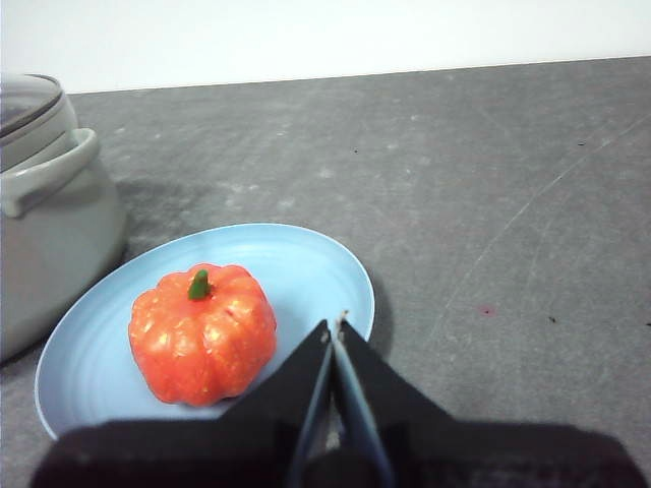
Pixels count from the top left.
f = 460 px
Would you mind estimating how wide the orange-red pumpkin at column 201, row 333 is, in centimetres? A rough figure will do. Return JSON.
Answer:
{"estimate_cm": 7}
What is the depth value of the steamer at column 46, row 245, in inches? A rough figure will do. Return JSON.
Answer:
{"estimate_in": 11}
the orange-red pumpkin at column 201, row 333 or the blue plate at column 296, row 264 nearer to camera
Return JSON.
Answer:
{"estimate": "orange-red pumpkin"}
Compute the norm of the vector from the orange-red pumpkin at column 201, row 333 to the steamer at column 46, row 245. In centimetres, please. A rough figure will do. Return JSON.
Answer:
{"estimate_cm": 13}
